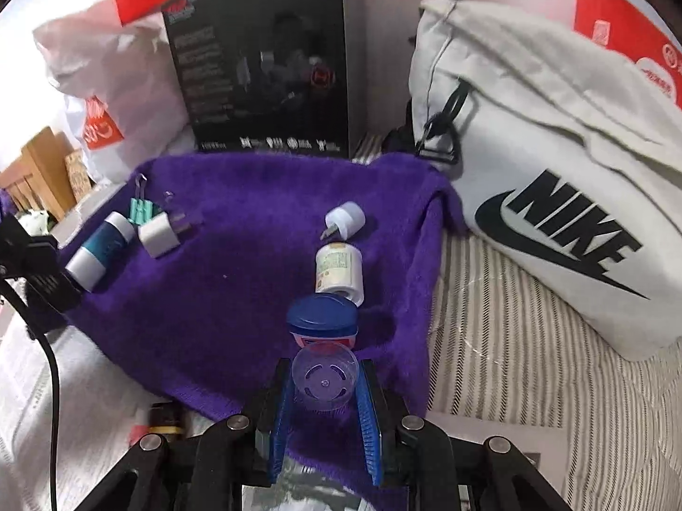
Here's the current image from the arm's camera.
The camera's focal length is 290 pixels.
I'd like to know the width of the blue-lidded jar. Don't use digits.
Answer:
twenty-four millimetres
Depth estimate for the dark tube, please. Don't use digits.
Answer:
one hundred thirty-nine millimetres
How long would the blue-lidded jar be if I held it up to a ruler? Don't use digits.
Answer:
thirty-five millimetres
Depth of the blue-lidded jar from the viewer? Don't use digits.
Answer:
one hundred thirty-seven millimetres
